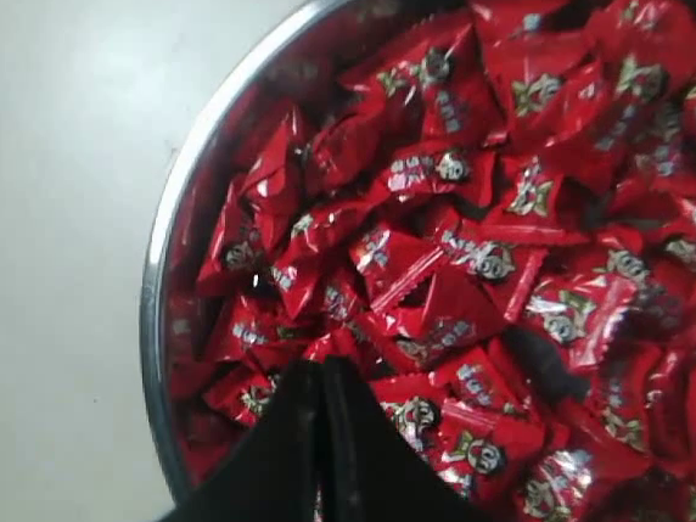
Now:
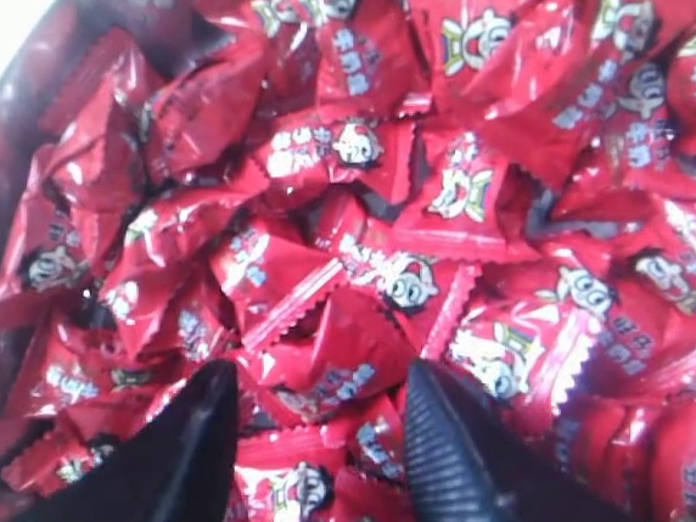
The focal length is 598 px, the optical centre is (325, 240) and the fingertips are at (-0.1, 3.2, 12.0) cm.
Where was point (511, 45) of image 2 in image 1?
[561, 96]
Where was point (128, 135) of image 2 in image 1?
[294, 165]
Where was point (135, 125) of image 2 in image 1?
[298, 159]
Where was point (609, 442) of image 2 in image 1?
[649, 374]
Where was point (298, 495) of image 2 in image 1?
[414, 418]
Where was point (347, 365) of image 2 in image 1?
[449, 321]
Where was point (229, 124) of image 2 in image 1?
[361, 156]
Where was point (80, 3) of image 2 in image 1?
[261, 79]
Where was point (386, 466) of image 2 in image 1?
[480, 396]
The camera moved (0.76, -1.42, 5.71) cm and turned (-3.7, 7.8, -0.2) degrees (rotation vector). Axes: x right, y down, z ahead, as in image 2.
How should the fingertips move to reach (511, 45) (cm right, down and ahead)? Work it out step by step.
In image 1: (561, 96)
Lens distortion: small
With the camera's turn undone = (561, 96) rotated by (3.7, -7.8, 0.2) degrees = (475, 62)
Disparity in x = 475 − 511 = -36 px
Pixels from centre = 475 − 325 = 150 px
Depth = (focal length × move right − pixels from centre × move ahead) ÷ disparity = (598 × 0.76 − 150 × 5.71) ÷ (-36) = (454.48 − 856.5) ÷ (-36) = -402.02 ÷ (-36) = 11.2 cm
Right of the camera = (x − centre x) × depth ÷ focal length = (511 − 325) × 11.2 ÷ 598 = 3.5 cm
Down from the camera = (y − centre y) × depth ÷ focal length = (45 − 240) × 11.2 ÷ 598 = -3.7 cm
Offset = (right, down, depth) − fingertips = (3.5, -3.7, 11.2) − (-0.1, 3.2, 12.0) = (3.6, -6.9, -0.8) cm
Between the fingers? no
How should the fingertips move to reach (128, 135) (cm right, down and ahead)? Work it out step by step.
In image 1: (294, 165)
Lens distortion: small
With the camera's turn undone = (294, 165) rotated by (3.7, -7.8, 0.2) degrees = (211, 123)
Disparity in x = 211 − 128 = 83 px
Pixels from centre = 211 − 325 = -114 px
Depth = (focal length × move right − pixels from centre × move ahead) ÷ disparity = (598 × 0.76 − (-114) × 5.71) ÷ 83 = (454.48 − (-650.94)) ÷ 83 = 1105.42 ÷ 83 = 13.3 cm
Right of the camera = (x − centre x) × depth ÷ focal length = (128 − 325) × 13.3 ÷ 598 = -4.4 cm
Down from the camera = (y − centre y) × depth ÷ focal length = (135 − 240) × 13.3 ÷ 598 = -2.3 cm
Offset = (right, down, depth) − fingertips = (-4.4, -2.3, 13.3) − (-0.1, 3.2, 12.0) = (-4.3, -5.5, 1.3) cm
Between the fingers? no
